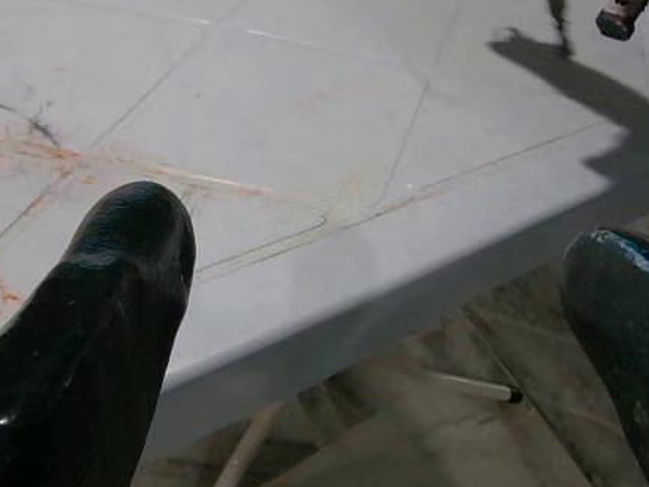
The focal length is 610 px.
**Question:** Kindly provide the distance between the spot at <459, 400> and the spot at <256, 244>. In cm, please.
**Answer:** 82.1 cm

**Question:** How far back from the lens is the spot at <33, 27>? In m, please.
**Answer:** 0.287 m

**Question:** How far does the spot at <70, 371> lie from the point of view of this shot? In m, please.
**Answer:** 0.062 m

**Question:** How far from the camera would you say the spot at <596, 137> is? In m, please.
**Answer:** 0.275 m

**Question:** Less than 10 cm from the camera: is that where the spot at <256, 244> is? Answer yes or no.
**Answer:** no

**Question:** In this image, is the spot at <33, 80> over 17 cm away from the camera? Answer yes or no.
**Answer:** yes

